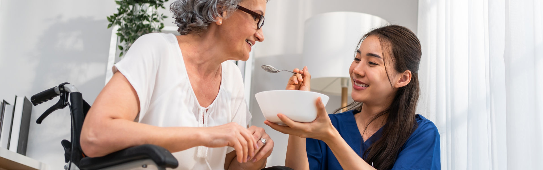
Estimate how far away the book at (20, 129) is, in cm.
200.6
